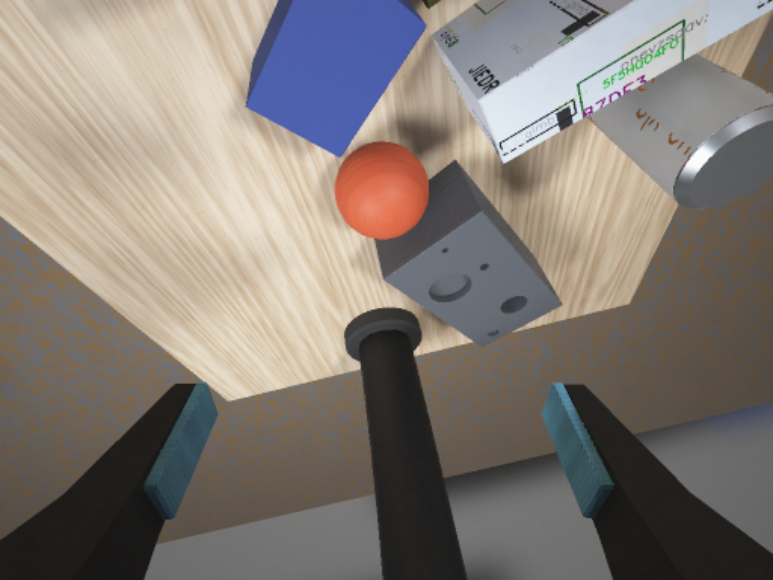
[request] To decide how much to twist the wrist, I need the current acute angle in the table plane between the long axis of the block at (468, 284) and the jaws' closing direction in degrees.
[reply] ~49°
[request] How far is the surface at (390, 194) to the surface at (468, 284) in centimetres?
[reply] ~11.9 cm
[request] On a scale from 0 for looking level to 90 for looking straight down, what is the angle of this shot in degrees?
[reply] ~40°
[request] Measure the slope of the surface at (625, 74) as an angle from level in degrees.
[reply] ~0°
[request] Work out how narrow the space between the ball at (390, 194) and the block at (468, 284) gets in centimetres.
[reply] ~0.8 cm
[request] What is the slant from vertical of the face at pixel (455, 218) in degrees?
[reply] ~1°
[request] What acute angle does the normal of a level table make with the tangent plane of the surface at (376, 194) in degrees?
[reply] ~54°
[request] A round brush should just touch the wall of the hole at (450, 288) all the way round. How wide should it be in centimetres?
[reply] ~3.6 cm
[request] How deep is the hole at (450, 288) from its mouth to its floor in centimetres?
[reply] ~0.8 cm
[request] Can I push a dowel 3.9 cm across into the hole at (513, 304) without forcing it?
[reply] Nope
